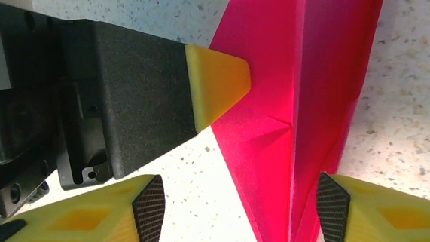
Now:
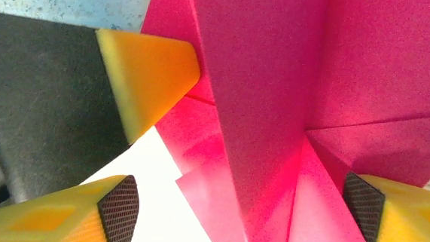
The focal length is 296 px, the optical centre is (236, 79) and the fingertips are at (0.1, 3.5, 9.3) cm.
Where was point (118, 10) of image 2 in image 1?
[183, 26]
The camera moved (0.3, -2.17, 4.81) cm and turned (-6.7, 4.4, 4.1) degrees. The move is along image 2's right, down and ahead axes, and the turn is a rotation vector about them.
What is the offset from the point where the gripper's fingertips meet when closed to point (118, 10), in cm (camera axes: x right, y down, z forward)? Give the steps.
Match in image 1: (183, 26)
Lens distortion: small
Without the rotation = (183, 26) rotated by (6.7, -4.4, -4.1) degrees = (152, -7)
Disparity in x = 152 - 118 = 34 px
Pixels from centre = 152 - 236 = -84 px
Depth = (focal length × move right - pixels from centre × move ahead) / disparity = (296 × 0.3 - (-84) × 4.81) / 34 = (88.8 - (-404.04)) / 34 = 492.84 / 34 = 14.5 cm
Right of the camera = (x - centre x) × depth / focal length = (118 - 236) × 14.5 / 296 = -5.8 cm
Down from the camera = (y - centre y) × depth / focal length = (10 - 79) × 14.5 / 296 = -3.4 cm
Offset = (right, down, depth) - fingertips = (-5.8, -3.4, 14.5) - (0.1, 3.5, 9.3) = (-5.9, -6.9, 5.2) cm
Would the fingertips close on that exact spot? no
